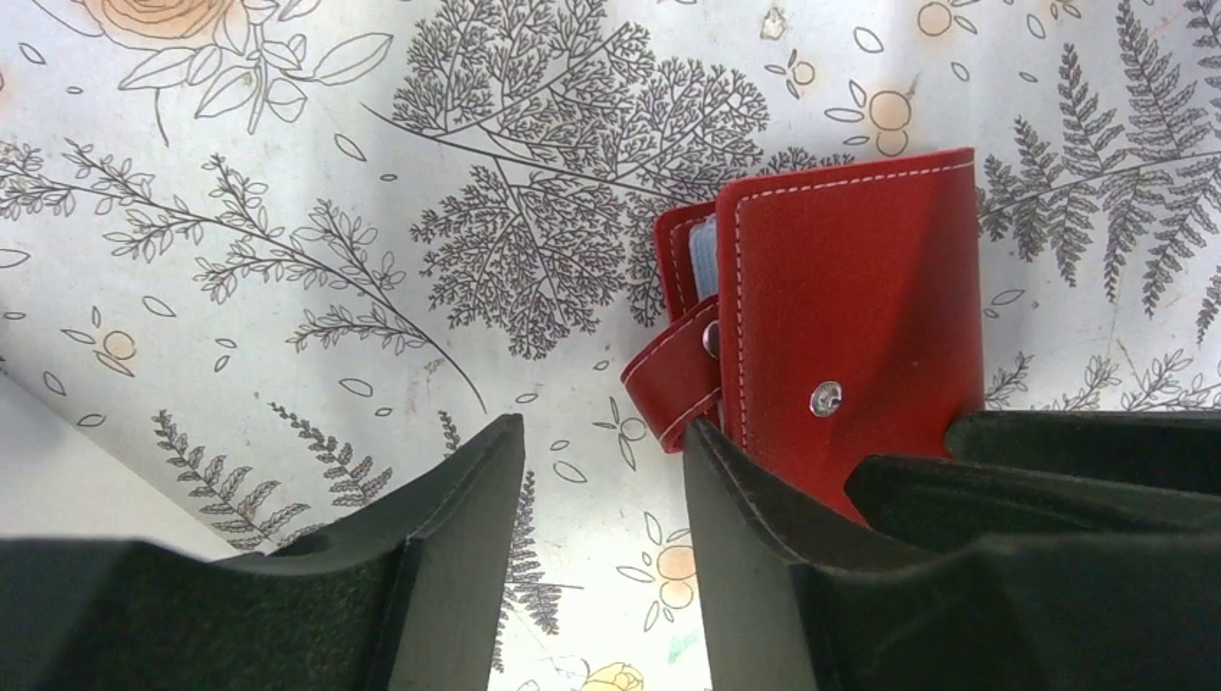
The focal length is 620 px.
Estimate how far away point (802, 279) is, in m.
0.131
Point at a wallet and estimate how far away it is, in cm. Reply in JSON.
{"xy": [815, 349], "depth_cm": 13.7}
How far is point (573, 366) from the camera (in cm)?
16.2
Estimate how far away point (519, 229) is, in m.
0.155
